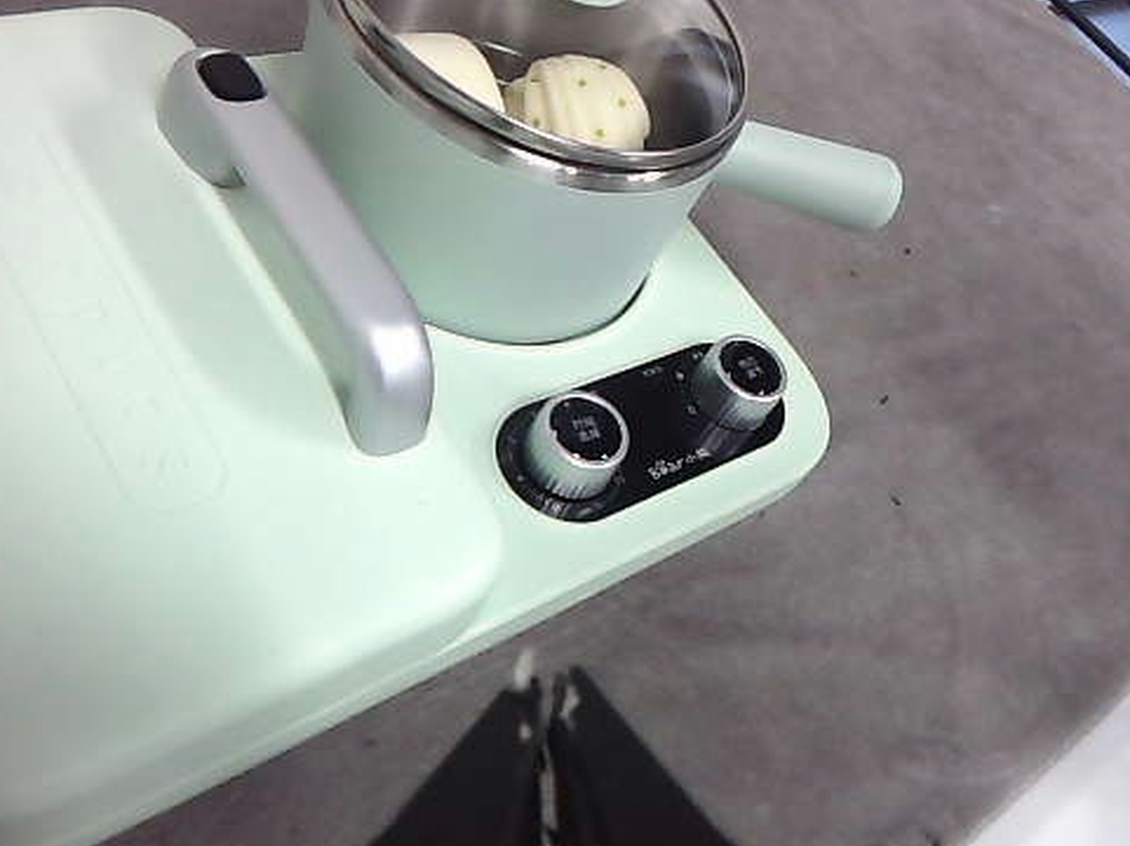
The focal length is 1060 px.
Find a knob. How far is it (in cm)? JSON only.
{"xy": [574, 438], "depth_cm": 35.7}
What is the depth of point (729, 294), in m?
0.458
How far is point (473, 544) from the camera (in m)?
0.306
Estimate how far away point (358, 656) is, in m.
0.280
